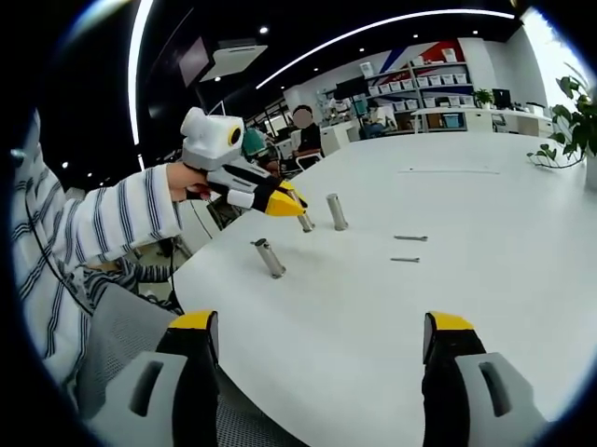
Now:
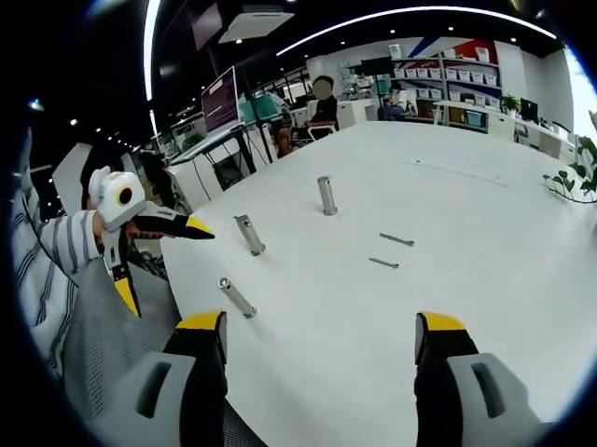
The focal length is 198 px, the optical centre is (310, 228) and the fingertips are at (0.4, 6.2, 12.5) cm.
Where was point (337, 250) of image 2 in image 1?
[357, 258]
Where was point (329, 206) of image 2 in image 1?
[340, 221]
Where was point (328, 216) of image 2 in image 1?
[341, 231]
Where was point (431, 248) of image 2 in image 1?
[443, 240]
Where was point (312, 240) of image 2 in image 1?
[331, 255]
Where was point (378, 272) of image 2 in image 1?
[400, 272]
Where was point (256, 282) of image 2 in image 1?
[282, 302]
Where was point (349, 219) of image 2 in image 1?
[361, 230]
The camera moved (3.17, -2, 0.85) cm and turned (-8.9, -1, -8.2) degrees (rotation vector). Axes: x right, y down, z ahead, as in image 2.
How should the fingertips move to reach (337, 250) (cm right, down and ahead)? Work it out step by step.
Same point in image 1: (357, 258)
Lens distortion: too large to triangulate
Estimated depth ≈ 26.9 cm
Right of the camera = (x − centre x) × depth / focal length = (337 − 310) × 26.9 / 198 = 3.7 cm
Down from the camera = (y − centre y) × depth / focal length = (250 − 228) × 26.9 / 198 = 3.0 cm
Offset = (right, down, depth) − fingertips = (3.7, 3.0, 26.9) − (0.4, 6.2, 12.5) = (3.3, -3.2, 14.4) cm
Between the fingers? no
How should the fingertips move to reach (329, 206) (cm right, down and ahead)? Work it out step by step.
Same point in image 1: (340, 221)
Lens distortion: small
With the camera's turn undone = (340, 221) rotated by (8.9, 1, 8.2) degrees = (347, 195)
Shift in x = 347 − 329 = 18 px
Pixels from centre = 347 − 310 = 37 px
Depth = (focal length × move right − pixels from centre × move ahead) / shift = (198 × 3.17 − 37 × 0.85) / 18 = (627.66 − 31.45) / 18 = 596.21 / 18 = 33.1 cm
Right of the camera = (x − centre x) × depth / focal length = (329 − 310) × 33.1 / 198 = 3.2 cm
Down from the camera = (y − centre y) × depth / focal length = (206 − 228) × 33.1 / 198 = -3.7 cm
Offset = (right, down, depth) − fingertips = (3.2, -3.7, 33.1) − (0.4, 6.2, 12.5) = (2.8, -9.9, 20.6) cm
Between the fingers? no
